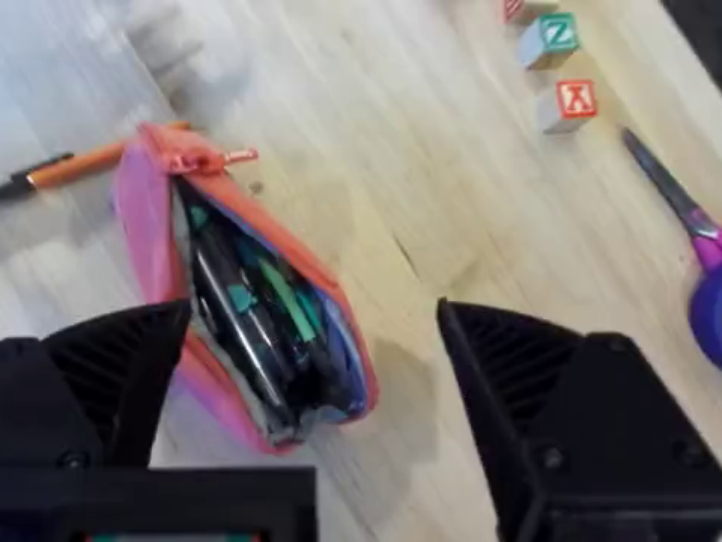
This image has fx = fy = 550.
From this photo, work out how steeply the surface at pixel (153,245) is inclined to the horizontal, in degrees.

61

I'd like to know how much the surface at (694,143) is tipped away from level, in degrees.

0

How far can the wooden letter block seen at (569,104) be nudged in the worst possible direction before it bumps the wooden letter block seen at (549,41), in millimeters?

22

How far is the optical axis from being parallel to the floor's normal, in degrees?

15

